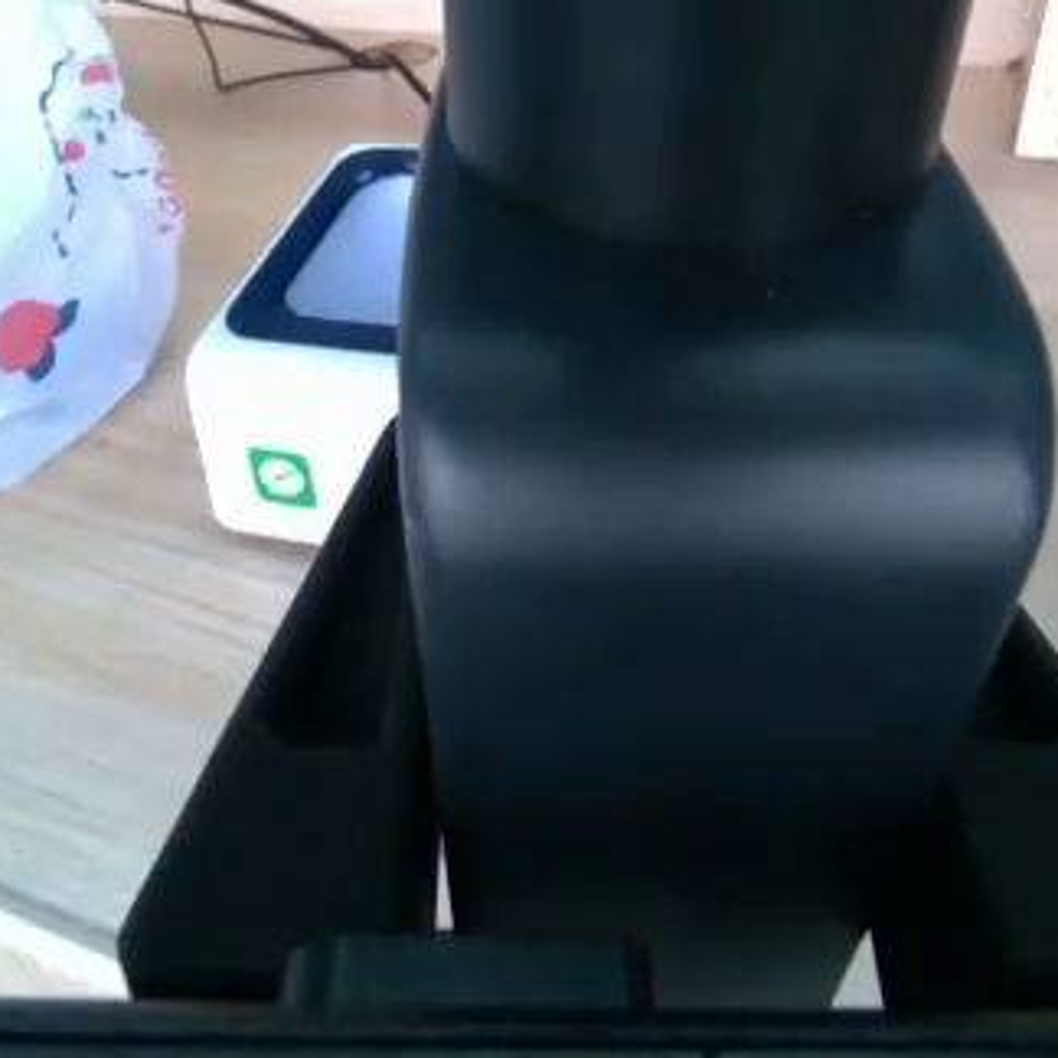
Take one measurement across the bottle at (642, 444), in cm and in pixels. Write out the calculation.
True span ≈ 3.7 cm
Edges: (403, 444), (1053, 444)
Apparent span = 1053 − 403 = 650 px
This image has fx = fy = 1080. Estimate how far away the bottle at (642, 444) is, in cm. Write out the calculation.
Distance = focal length × true span ÷ apparent span = 1080 × 3.7 ÷ 650 = 6.1 cm
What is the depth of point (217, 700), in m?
0.250
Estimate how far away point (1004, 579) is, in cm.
6.3
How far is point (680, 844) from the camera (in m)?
0.080
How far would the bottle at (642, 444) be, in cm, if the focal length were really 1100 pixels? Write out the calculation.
Distance = focal length × true span ÷ apparent span = 1100 × 3.7 ÷ 650 = 6.3 cm
